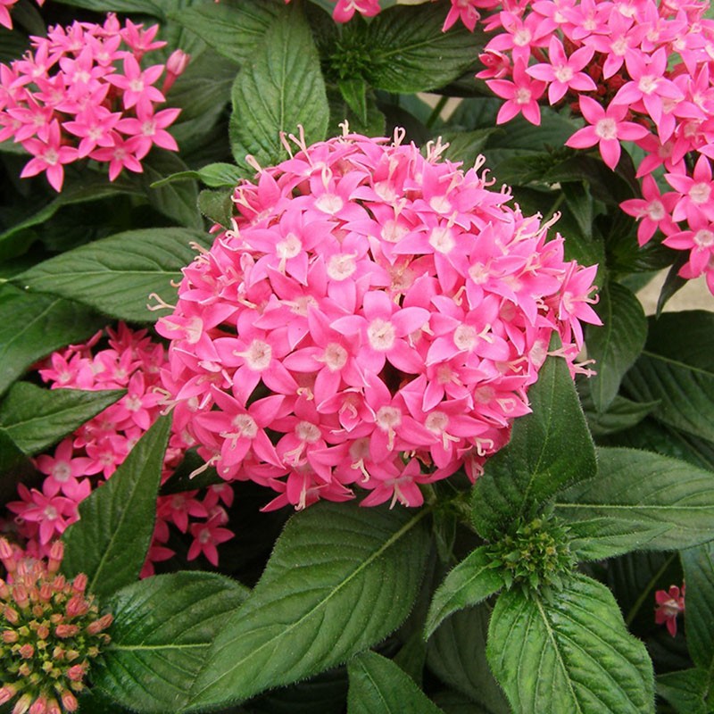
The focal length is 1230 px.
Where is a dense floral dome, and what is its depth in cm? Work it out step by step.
Pixel: (368, 323)
Opposite edges: (171, 402), (560, 241)
Span in pixels = √((560 − 171)² + (402 − 241)²) = 421 px
Actual span ≈ 7.8 cm
Depth = focal length × actual span ÷ span in pixels = 1230 × 7.8 ÷ 421 = 22.8 cm
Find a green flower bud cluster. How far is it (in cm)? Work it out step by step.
Pixel: (535, 554)
Opposite edges: (491, 562), (569, 549)
Span in pixels = √((569 − 491)² + (562 − 549)²) = 79 px
Actual span ≈ 1.5 cm
Depth = focal length × actual span ÷ span in pixels = 1230 × 1.5 ÷ 79 = 23.4 cm
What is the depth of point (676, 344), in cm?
34.2
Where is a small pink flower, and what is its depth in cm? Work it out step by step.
Pixel: (605, 129)
Opposite edges: (578, 129), (643, 137)
Span in pixels = √((643 − 578)² + (137 − 129)²) = 65 px
Actual span ≈ 1.5 cm
Depth = focal length × actual span ÷ span in pixels = 1230 × 1.5 ÷ 65 = 28.4 cm
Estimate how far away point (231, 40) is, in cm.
30.8
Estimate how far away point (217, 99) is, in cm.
33.7
